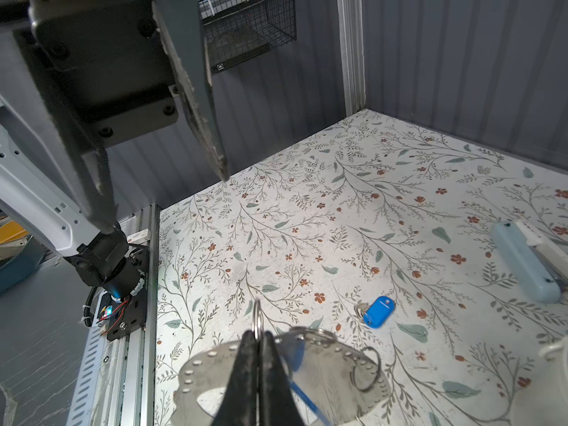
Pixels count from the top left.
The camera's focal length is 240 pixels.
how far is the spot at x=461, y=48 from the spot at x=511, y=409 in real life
about 56.0 centimetres
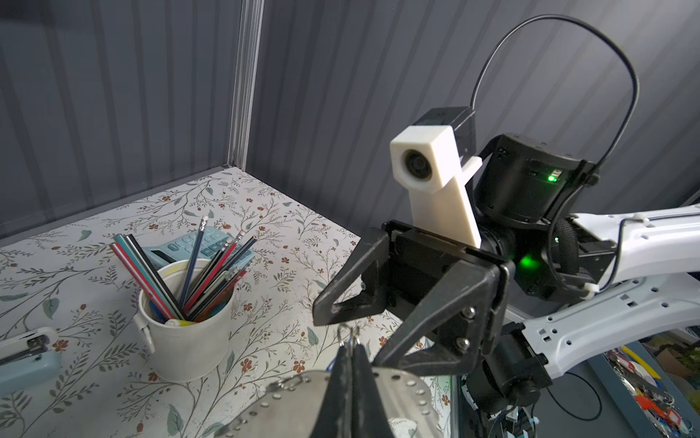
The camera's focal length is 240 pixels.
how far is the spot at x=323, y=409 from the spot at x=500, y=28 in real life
about 63.2 centimetres
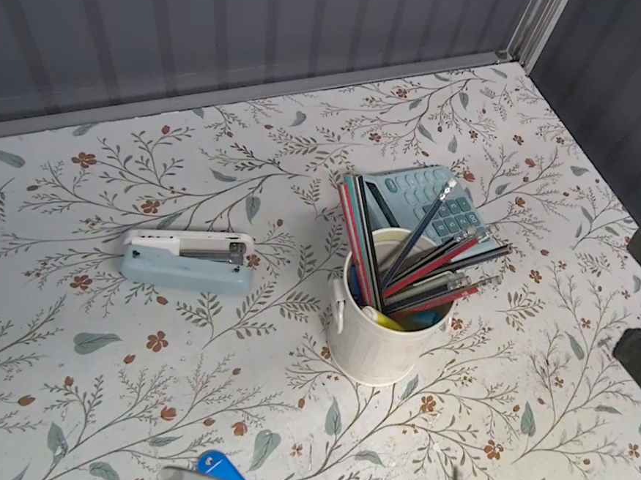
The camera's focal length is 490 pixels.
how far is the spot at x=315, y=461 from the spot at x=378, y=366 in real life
about 9.0 centimetres
